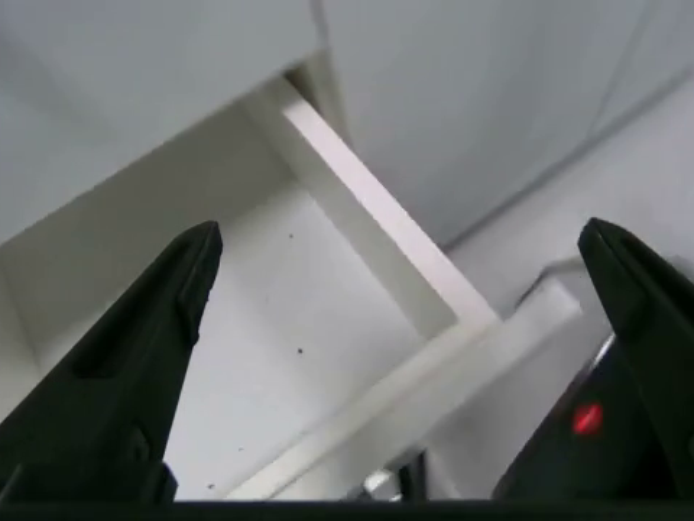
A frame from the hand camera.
Estimate the distance between the camera and the surface at (246, 407). [meters]
Answer:
0.395
How far from the camera would you say the surface at (648, 70) is (meters)?
Answer:
0.615
Which one is deeper in the image, the surface at (284, 439) or the surface at (456, 311)?
Answer:
surface at (284, 439)
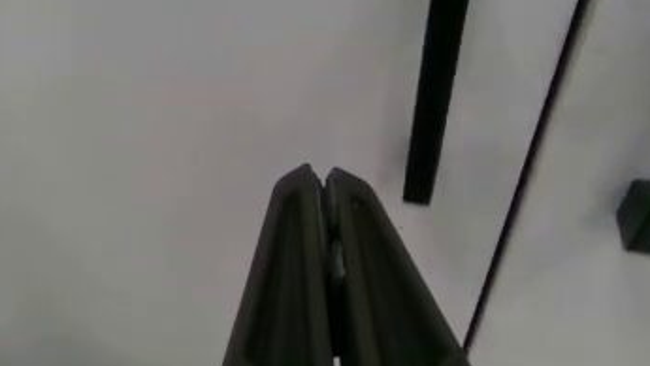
Estimate the distance between the camera and the surface at (298, 110). [meters]
Answer:
0.256
How far from the camera would you say the surface at (174, 48) is (meters)?
Answer:
0.247
Which one is deeper in the image, the surface at (181, 223) or the surface at (613, 8)?
Answer:
surface at (181, 223)
